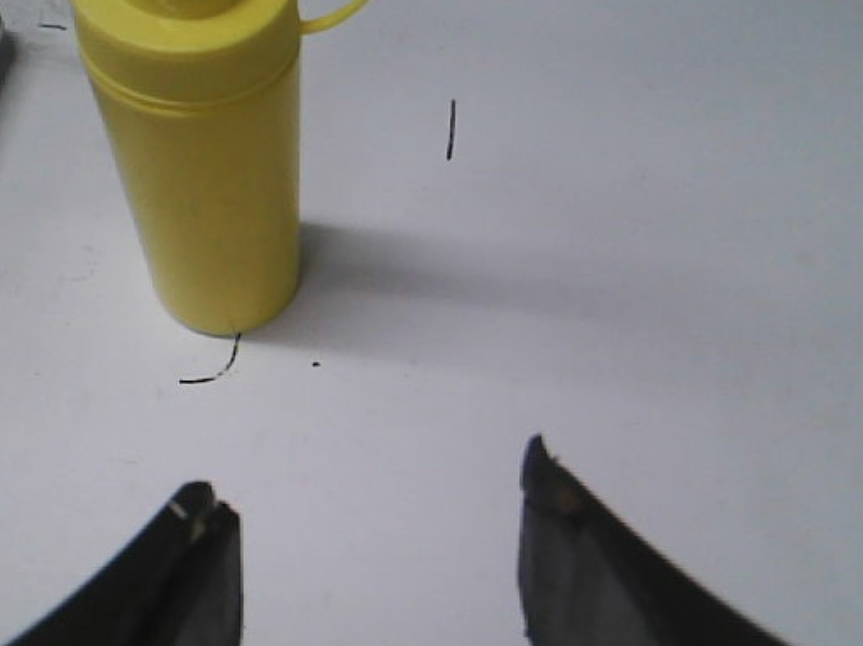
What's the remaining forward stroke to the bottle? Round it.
Estimated 13 cm.
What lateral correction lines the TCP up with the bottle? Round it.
Should be 5 cm left.
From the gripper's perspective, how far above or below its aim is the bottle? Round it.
Move 6 cm up.
